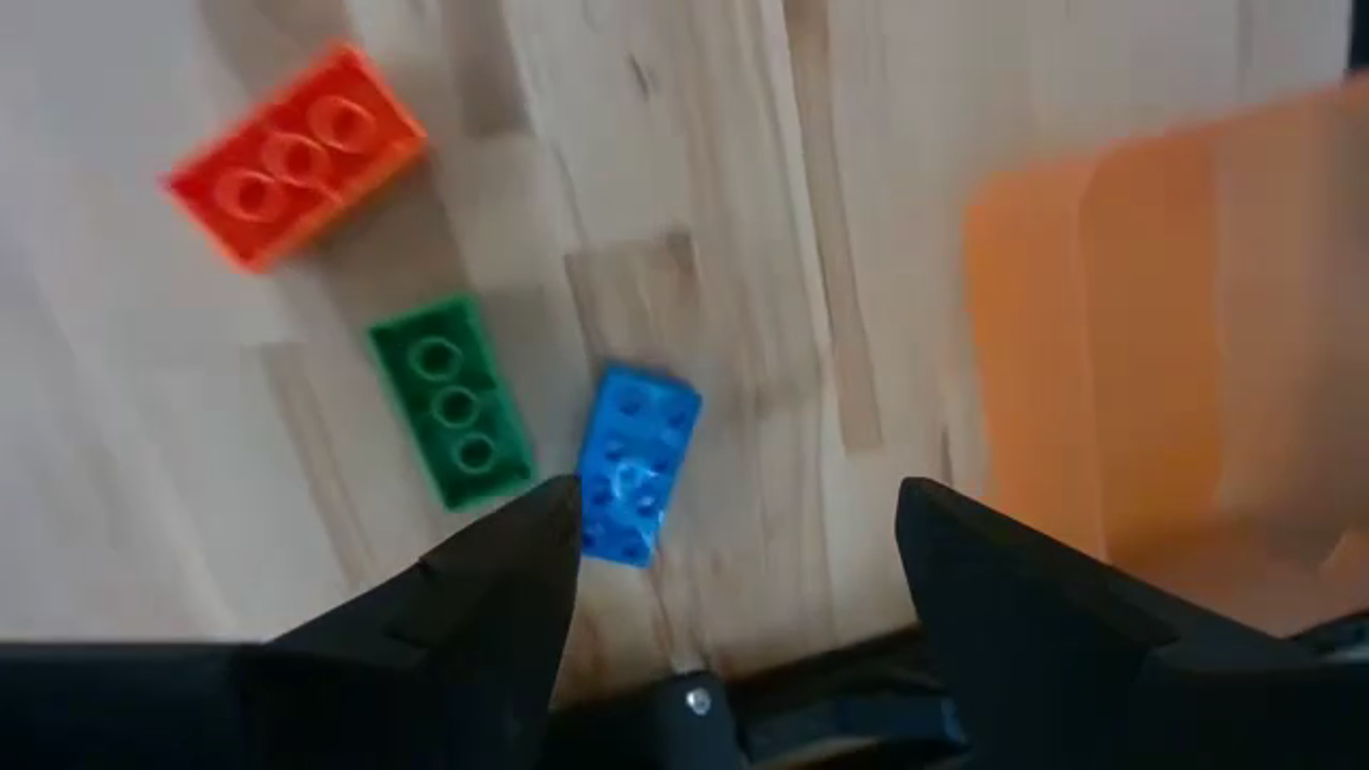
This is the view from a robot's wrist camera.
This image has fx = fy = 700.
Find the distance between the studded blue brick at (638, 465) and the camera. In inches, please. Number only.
9.2
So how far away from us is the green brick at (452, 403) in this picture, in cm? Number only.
21.7
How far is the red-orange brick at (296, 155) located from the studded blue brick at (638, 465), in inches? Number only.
5.4
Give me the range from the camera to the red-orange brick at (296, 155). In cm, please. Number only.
19.0
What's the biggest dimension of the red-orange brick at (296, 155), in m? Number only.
0.064
